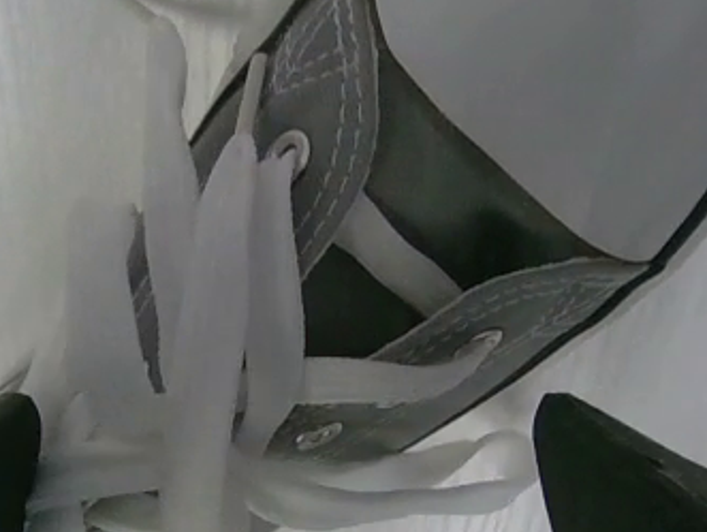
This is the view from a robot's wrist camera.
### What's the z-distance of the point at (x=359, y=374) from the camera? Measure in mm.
Roughly 137mm

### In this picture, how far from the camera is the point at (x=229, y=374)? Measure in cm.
Roughly 12.3cm

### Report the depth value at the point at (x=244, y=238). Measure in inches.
Roughly 4.9in

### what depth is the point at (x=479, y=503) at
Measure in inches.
Roughly 8.3in

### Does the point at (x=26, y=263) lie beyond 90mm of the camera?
Yes

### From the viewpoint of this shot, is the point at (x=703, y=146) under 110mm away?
No

